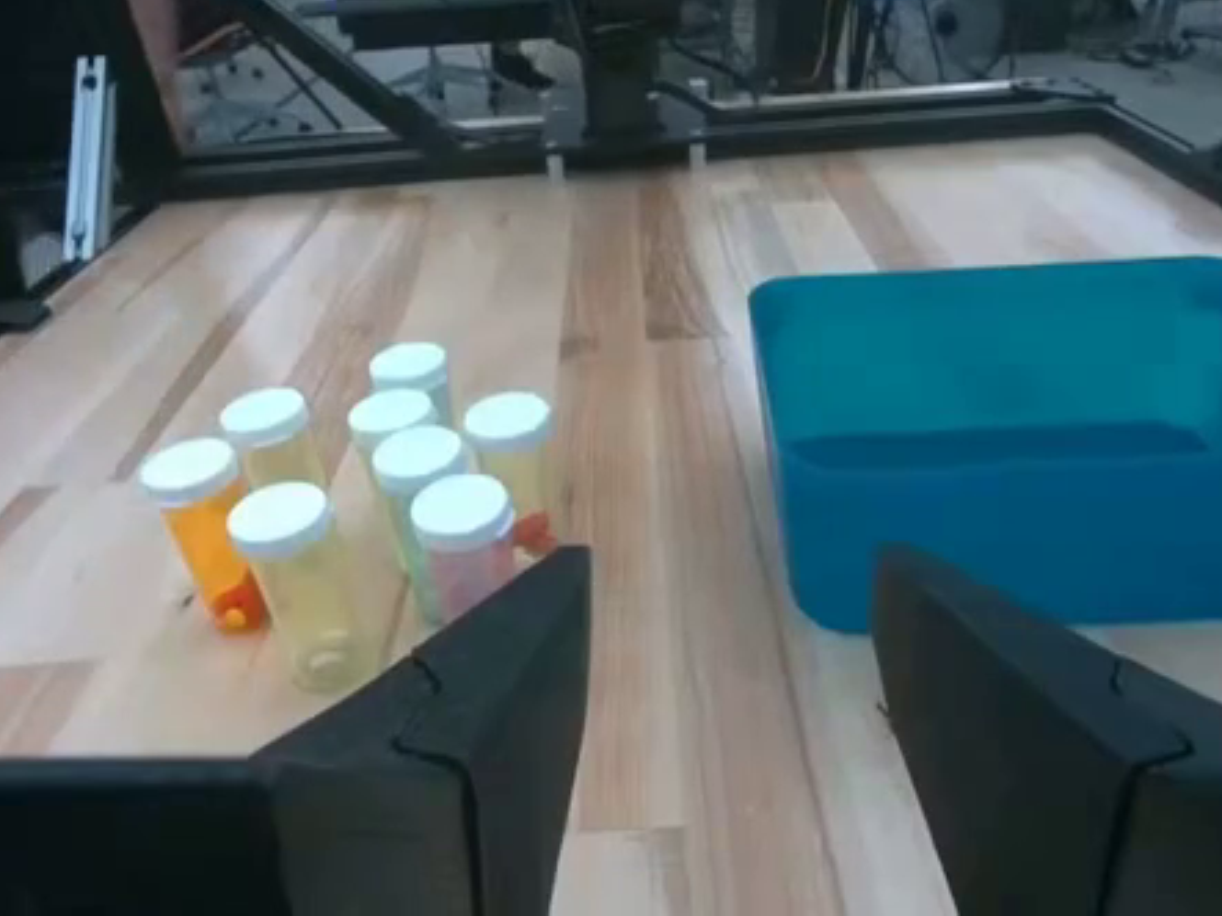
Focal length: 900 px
Which has fewer pixel columns between it and the image's right edge: the carried pill bottle at (188,475) or the white cap at (464,517)?
Answer: the white cap
To move the white cap at (464,517) onto the spot of the carried pill bottle at (188,475) by the shortest path, which way does it go in the image, left or right?
Answer: left
If the arm's fingers were set just wide enough for the white cap at (464,517), would they be too narrow for the teal basket at (1115,429)?
Answer: yes
